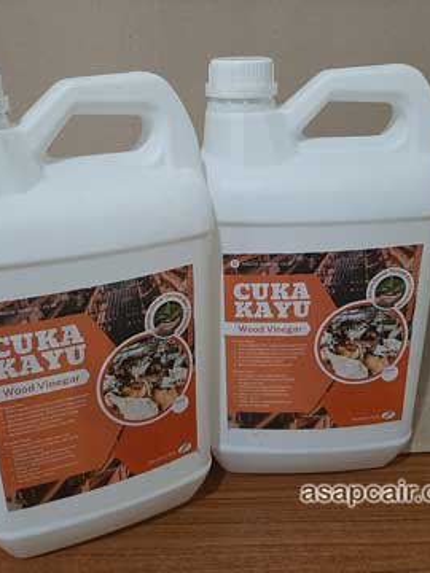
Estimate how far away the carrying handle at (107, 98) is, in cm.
39.0
